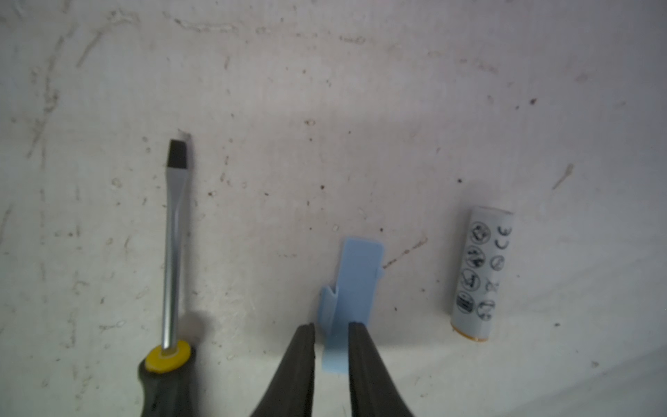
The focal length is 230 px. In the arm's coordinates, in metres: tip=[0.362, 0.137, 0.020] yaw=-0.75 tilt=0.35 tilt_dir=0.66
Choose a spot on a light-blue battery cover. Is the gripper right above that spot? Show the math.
Light-blue battery cover: at (357, 275)
Spot straight below the gripper: (329, 329)
Error right in the picture ≈ 0.011 m
Error up in the picture ≈ 0.023 m
Picture right, in the arm's axes = (cos(yaw), sin(yaw)) = (cos(-0.75), sin(-0.75)) = (0.732, -0.682)
Picture up, in the arm's axes = (-sin(yaw), cos(yaw)) = (0.682, 0.732)
Move = error right × picture right + error up × picture up = 0.011 × (0.732, -0.682) + 0.023 × (0.682, 0.732) = (0.024, 0.009) m
Goal = tip + move = (0.362, 0.137) + (0.024, 0.009) = (0.386, 0.146) m
Length of the move = √(0.024² + 0.009²) = 0.026 m
Lined up (within 0.02 m)? 0.026 ≥ 0.02, so no
